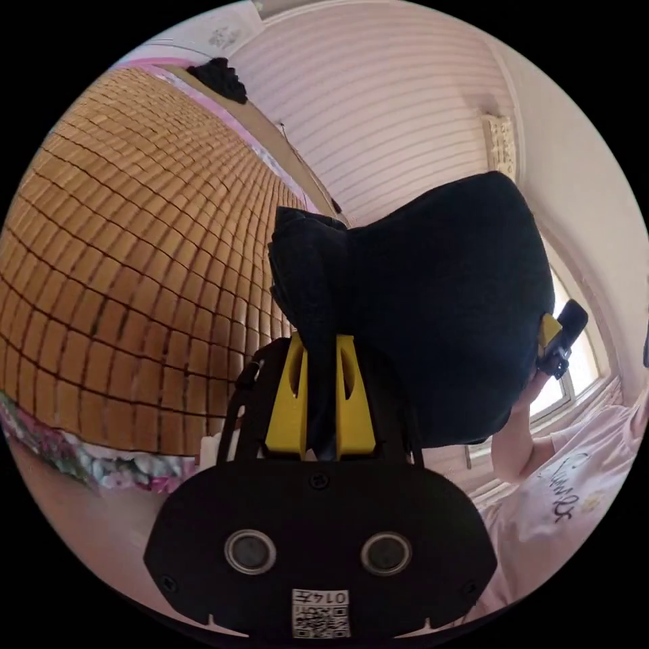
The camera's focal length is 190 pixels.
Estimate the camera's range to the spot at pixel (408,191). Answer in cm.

About 167.1 centimetres.

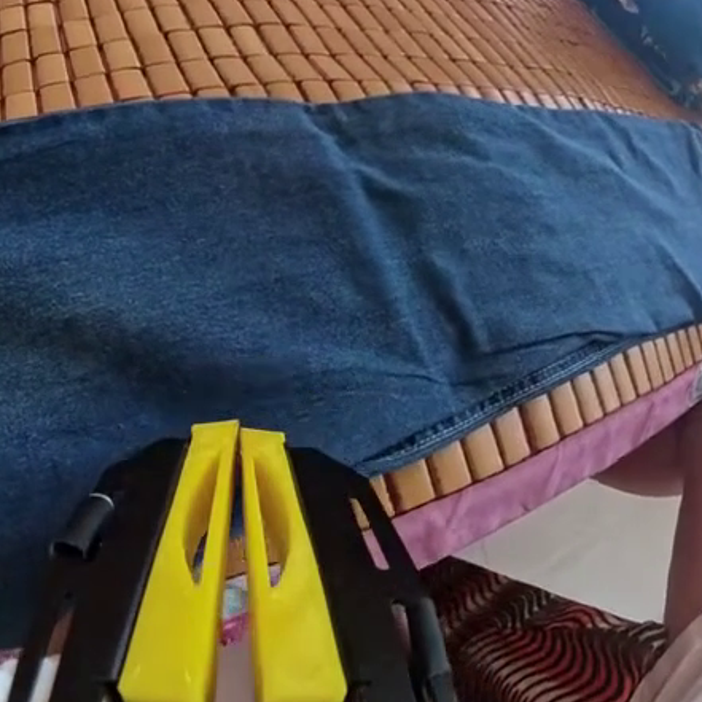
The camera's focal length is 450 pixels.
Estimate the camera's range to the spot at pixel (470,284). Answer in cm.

About 26.8 centimetres.

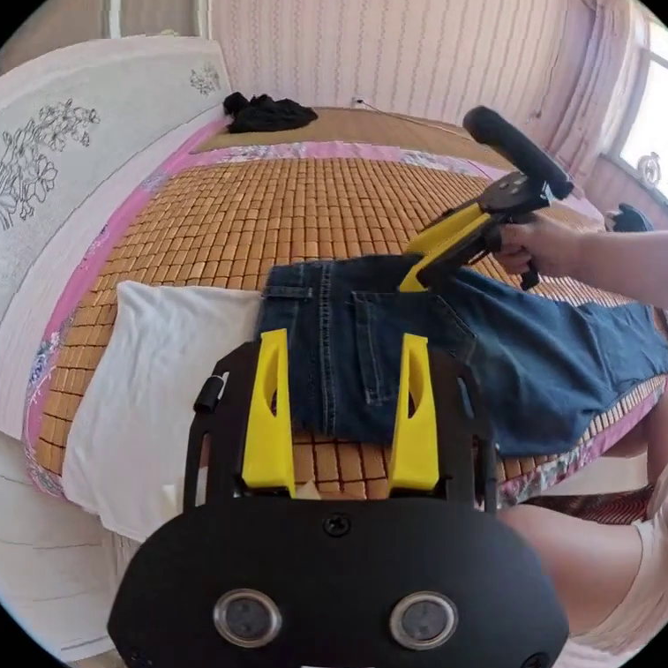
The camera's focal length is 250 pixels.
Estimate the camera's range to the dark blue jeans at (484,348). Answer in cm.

About 27.9 centimetres.

